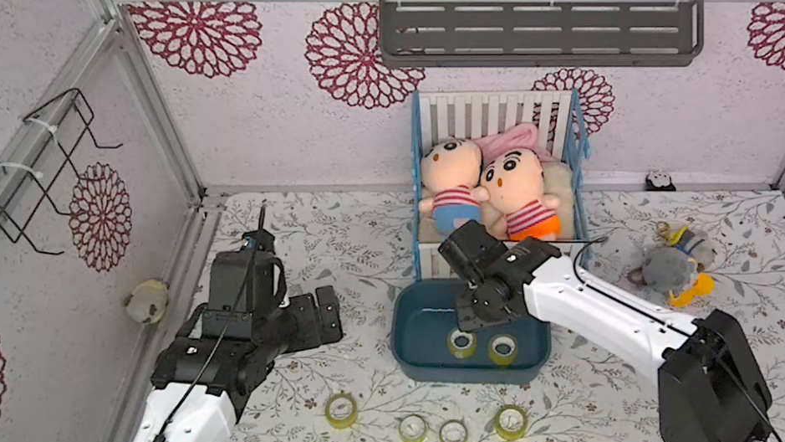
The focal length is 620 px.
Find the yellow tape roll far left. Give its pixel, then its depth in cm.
(341, 410), 94.5 cm
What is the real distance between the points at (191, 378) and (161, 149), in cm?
77.3
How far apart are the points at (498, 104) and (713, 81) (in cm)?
38.8
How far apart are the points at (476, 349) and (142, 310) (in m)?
0.562
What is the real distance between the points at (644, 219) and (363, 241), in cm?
54.0
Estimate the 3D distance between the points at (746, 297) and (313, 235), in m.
0.786
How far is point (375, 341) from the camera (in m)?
1.023
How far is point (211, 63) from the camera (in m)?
1.068
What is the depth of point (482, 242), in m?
0.759
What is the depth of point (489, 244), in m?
0.759
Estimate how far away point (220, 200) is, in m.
1.259
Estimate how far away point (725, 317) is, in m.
0.568
